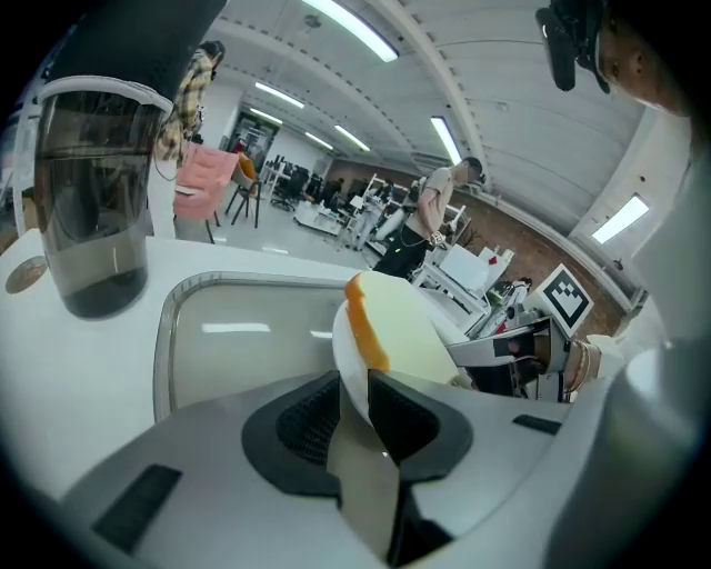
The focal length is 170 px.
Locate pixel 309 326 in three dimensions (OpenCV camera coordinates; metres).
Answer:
(-0.045, 0.041, 0.163)

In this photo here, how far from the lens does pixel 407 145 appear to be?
319.6 centimetres

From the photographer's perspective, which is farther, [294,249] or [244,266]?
[294,249]

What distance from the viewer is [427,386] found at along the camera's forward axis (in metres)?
0.076

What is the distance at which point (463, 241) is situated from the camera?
322.1cm

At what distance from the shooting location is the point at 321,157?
4848 millimetres

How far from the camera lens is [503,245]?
2685mm

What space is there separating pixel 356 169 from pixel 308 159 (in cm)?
166.8

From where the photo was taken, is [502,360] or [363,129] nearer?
[502,360]

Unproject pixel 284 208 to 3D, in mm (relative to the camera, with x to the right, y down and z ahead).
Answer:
(-1763, -1982, 3904)

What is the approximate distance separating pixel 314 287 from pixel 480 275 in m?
1.416

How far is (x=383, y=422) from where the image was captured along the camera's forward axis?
8.0 centimetres

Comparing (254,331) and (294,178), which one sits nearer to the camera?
(254,331)

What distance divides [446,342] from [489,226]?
13.043ft

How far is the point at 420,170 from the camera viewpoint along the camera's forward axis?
3.693 meters

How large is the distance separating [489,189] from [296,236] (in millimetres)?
4049

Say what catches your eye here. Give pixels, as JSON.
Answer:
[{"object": "cup", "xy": [96, 199]}]

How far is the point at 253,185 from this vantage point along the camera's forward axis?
173.2 centimetres
